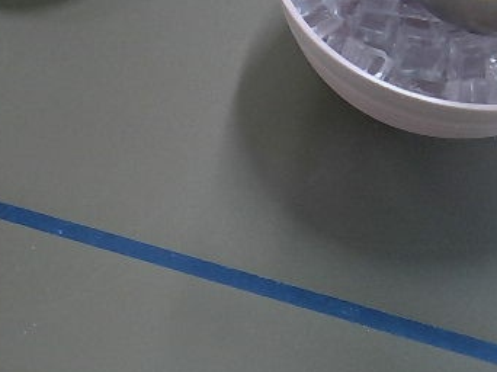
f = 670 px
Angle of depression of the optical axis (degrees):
69
